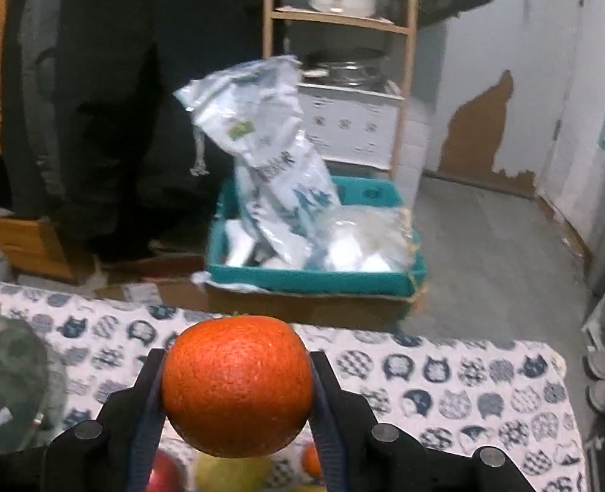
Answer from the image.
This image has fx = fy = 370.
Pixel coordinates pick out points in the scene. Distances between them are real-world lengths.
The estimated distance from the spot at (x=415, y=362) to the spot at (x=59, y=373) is 16.5 inches.
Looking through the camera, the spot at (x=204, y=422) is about 3.3 inches away.
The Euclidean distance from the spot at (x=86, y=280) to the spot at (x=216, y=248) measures 23.4 inches.
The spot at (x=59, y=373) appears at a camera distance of 13.7 inches.
